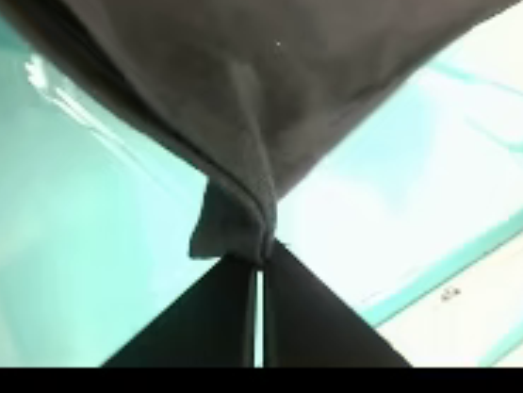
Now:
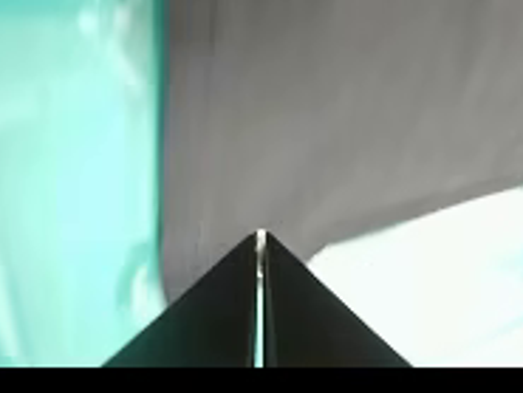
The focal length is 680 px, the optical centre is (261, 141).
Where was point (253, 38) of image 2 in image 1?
out of view
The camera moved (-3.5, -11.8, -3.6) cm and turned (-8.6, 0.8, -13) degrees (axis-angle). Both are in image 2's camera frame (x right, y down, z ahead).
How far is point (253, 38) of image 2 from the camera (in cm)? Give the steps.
In image 1: out of view, so can't triangulate
Depth: about 21.7 cm
